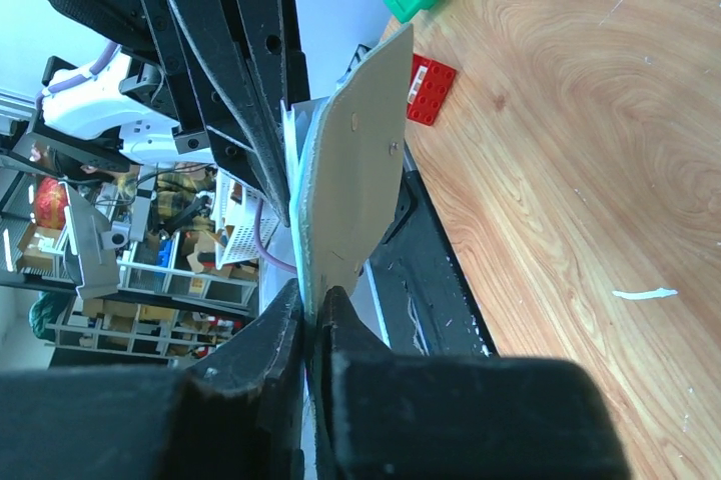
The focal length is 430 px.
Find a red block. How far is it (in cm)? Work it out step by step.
Location: (434, 75)
Edge pixels: (415, 121), (436, 61)
Span in the image = √((436 − 415)² + (121 − 61)²) = 64 px
True span ≈ 6.3 cm
Depth = focal length × true span / span in the image = 430 × 6.3 / 64 = 42.3 cm
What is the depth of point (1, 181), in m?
4.12
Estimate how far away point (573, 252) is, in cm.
28.2
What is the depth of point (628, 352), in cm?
23.7
